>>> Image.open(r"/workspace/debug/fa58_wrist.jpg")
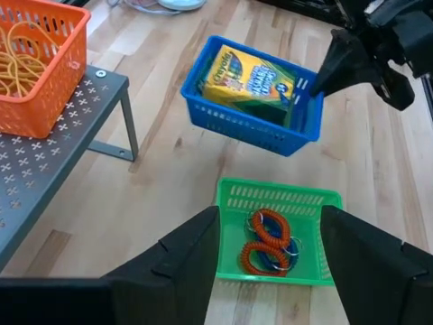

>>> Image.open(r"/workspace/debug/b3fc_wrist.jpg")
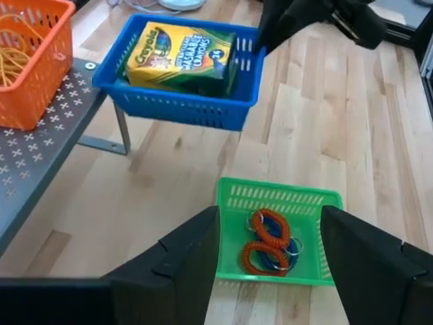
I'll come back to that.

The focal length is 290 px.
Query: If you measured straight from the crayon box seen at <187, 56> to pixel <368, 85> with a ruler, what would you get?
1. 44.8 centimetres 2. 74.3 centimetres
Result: 1.
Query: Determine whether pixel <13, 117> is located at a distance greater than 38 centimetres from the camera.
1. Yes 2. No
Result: 2.
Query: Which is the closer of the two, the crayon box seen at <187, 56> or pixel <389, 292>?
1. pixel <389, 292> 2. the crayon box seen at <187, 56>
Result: 1.
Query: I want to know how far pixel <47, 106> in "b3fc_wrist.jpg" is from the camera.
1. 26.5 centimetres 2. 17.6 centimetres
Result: 1.
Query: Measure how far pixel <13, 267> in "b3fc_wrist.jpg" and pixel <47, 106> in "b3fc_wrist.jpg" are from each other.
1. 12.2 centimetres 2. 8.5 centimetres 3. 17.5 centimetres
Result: 3.
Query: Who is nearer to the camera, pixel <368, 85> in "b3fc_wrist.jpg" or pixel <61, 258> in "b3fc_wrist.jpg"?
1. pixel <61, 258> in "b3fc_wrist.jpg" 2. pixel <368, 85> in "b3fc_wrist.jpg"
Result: 1.
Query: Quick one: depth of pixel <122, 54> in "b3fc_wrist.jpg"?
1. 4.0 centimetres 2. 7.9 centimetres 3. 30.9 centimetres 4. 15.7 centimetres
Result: 3.
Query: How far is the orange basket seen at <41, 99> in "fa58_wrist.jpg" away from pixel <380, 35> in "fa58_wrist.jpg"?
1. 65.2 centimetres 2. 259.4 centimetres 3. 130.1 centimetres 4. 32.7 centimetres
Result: 4.
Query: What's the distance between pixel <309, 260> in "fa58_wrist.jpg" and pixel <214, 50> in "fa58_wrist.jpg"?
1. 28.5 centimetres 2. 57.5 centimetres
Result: 1.
